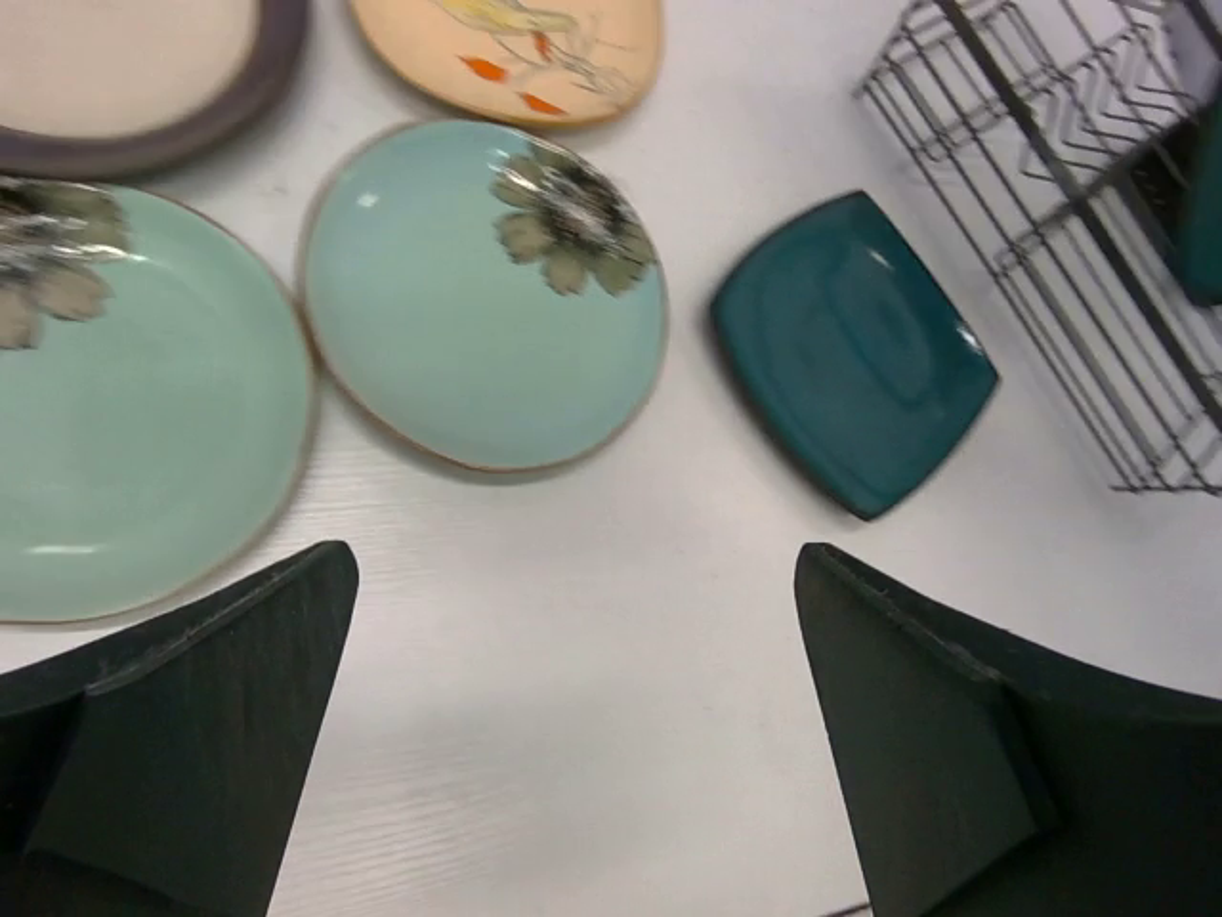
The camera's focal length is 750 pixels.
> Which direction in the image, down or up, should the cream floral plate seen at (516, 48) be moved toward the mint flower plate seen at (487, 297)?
down
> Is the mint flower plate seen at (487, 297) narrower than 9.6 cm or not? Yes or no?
no
